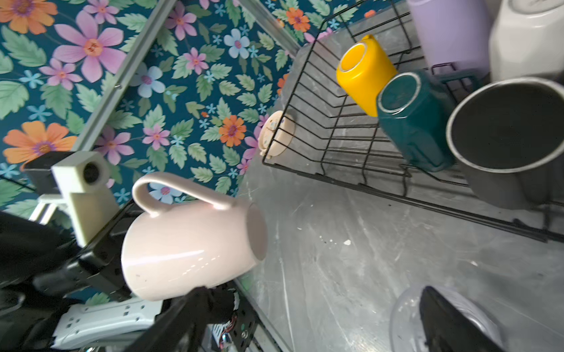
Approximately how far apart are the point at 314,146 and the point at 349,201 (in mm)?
180

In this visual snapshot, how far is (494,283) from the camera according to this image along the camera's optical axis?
0.21m

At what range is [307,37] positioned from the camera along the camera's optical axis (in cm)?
79.1

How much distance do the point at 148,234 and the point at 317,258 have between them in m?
0.29

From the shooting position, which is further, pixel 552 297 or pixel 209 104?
pixel 209 104

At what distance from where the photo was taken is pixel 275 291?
46.5 cm

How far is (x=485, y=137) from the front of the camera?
0.16 m

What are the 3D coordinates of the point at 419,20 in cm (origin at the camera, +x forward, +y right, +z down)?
(23.8, 16.1, -17.1)

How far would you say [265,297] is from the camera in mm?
481

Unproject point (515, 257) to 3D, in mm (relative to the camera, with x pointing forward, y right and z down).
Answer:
(205, 243, 80)

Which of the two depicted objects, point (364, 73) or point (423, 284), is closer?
point (423, 284)

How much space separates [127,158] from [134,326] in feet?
1.62

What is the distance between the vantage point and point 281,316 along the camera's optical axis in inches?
16.94

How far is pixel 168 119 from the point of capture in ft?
2.37

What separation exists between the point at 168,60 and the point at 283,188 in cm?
49.8

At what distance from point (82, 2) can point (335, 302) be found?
0.84 m

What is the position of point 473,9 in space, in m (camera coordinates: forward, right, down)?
(0.212, 0.207, -0.170)

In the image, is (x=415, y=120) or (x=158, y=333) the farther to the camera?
(x=415, y=120)

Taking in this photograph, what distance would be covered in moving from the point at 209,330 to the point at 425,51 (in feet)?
2.26

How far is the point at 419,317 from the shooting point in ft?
0.84

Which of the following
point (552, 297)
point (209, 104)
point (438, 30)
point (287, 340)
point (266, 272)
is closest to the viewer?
point (552, 297)

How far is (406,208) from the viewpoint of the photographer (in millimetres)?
312

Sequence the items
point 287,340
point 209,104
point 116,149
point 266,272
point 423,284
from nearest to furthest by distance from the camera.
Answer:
point 423,284
point 287,340
point 266,272
point 116,149
point 209,104
